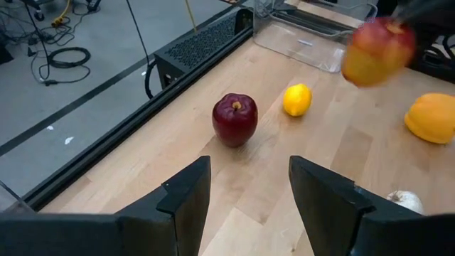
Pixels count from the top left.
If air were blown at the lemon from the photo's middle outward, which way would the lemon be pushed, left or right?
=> right
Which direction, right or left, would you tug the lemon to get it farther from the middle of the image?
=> right
